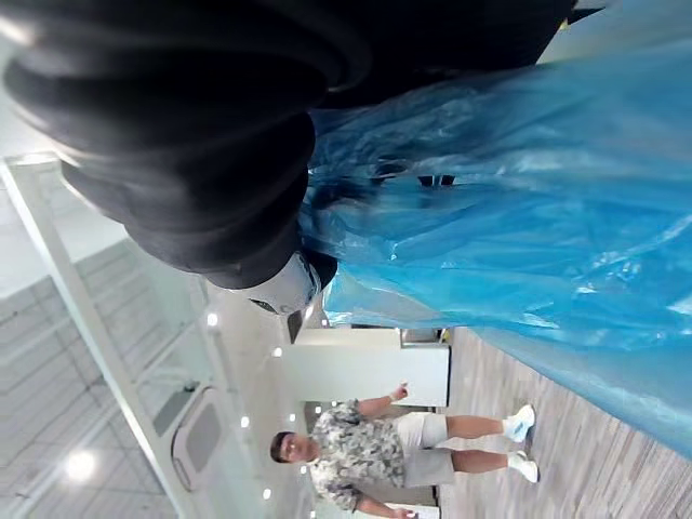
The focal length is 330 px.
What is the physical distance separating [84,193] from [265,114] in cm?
3.5

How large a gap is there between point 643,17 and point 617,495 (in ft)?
5.439

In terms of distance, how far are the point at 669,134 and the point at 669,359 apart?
65mm

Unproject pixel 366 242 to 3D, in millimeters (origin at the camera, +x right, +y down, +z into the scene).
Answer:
(8, -9, 94)

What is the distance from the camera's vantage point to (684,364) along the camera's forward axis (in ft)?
0.312

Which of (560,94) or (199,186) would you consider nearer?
(199,186)

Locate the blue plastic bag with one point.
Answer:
[519, 205]

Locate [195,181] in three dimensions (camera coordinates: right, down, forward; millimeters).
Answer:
(-22, -14, 51)

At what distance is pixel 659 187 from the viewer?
8.8 centimetres

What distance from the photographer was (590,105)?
0.094m

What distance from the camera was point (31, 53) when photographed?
36 millimetres

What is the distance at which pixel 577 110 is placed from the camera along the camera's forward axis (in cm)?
11.6

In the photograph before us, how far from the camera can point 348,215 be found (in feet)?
0.301

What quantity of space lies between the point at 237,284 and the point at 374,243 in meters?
0.039

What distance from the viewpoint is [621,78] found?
0.090m

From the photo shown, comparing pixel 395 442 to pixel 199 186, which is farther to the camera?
pixel 395 442

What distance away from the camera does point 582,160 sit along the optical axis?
3.71 inches

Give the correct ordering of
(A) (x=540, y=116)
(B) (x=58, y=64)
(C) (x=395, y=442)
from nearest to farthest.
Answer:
(B) (x=58, y=64) < (A) (x=540, y=116) < (C) (x=395, y=442)
